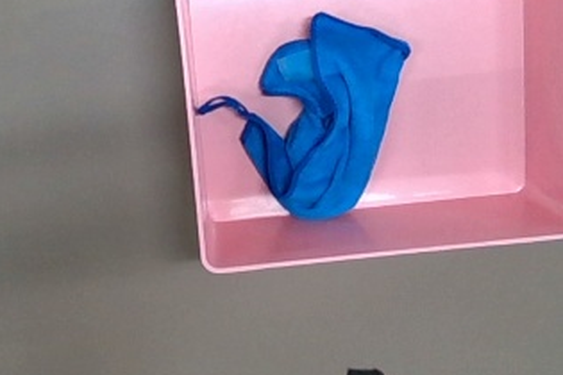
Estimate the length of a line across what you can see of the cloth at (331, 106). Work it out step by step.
True size ≈ 17.3 cm
Edges: (259, 172), (404, 41)
Size in the image = √((404 - 259)² + (172 - 41)²) = 195 px
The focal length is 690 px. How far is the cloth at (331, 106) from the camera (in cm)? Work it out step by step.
Distance from the camera = focal length × true size / size in the image = 690 × 17.3 / 195 = 61.2 cm
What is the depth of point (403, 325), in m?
0.673
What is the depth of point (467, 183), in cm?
64.8
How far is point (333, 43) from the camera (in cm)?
60.5
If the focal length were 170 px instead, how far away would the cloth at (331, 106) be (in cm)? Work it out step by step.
Distance from the camera = focal length × true size / size in the image = 170 × 17.3 / 195 = 15.1 cm
